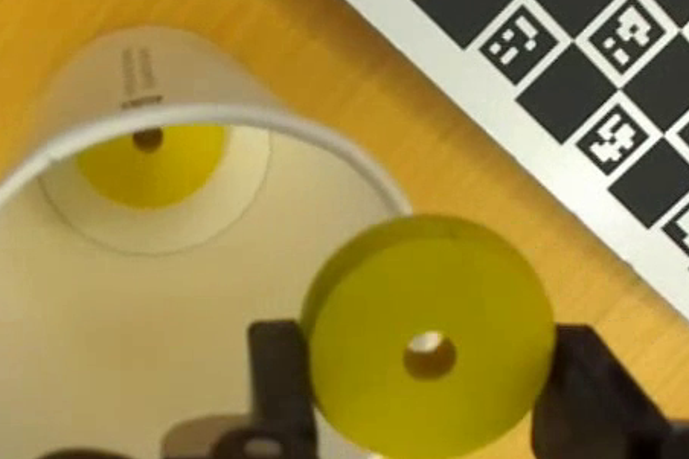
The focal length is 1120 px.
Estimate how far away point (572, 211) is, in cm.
29.9
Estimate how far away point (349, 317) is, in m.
0.162
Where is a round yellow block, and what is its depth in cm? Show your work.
Pixel: (424, 317)
Endpoints: (408, 219), (453, 457)
Size in the image = sqrt((453 - 408)^2 + (457 - 219)^2) = 242 px
Actual size ≈ 3.7 cm
Distance = focal length * actual size / size in the image = 1120 * 3.7 / 242 = 17.1 cm
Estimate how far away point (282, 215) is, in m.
0.280
